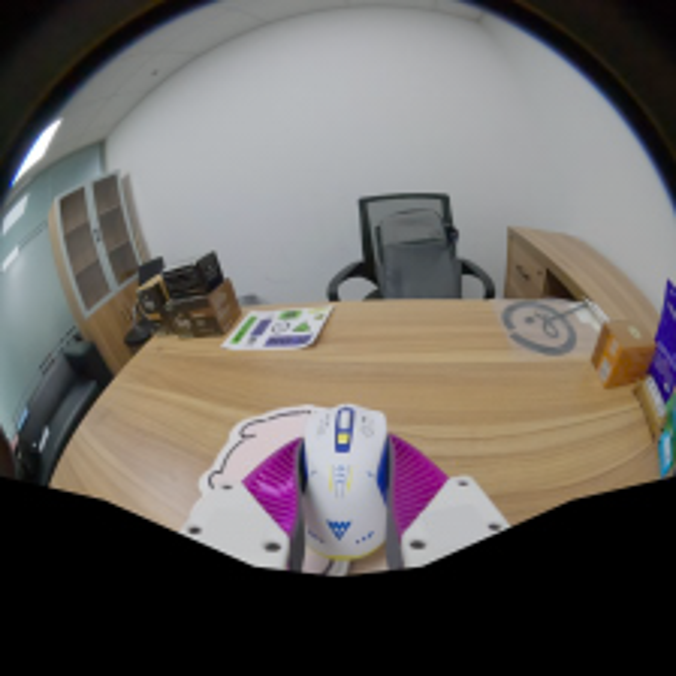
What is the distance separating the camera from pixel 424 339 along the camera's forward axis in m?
0.404

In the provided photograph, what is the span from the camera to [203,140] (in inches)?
50.29

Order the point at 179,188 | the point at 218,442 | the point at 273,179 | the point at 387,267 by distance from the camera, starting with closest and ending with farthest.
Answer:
the point at 218,442 → the point at 387,267 → the point at 273,179 → the point at 179,188

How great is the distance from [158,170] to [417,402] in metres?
2.448

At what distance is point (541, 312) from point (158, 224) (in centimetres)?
256.4

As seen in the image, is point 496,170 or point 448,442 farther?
point 496,170

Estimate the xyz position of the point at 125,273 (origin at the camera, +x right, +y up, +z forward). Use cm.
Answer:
(-189.5, 57.1, 170.1)

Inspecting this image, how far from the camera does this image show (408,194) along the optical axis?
1.036 metres

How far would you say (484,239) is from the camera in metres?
1.322

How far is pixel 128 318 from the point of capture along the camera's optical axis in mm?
1710

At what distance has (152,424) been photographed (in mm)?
335

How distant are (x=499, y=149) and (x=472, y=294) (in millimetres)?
999

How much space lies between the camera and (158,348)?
54.7 centimetres

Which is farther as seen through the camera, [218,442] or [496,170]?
[496,170]

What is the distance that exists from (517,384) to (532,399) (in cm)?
3.3

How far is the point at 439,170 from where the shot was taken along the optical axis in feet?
3.841

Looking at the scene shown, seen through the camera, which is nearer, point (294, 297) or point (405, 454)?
point (405, 454)

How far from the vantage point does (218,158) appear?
1360mm

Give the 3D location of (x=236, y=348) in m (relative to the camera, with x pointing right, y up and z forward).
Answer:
(-0.193, -0.021, 0.476)

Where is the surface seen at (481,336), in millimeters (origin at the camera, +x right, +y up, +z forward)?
(228, 1, 379)

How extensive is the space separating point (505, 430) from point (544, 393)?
88 millimetres

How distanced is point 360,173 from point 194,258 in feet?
3.952

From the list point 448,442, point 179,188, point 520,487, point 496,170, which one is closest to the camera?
point 520,487
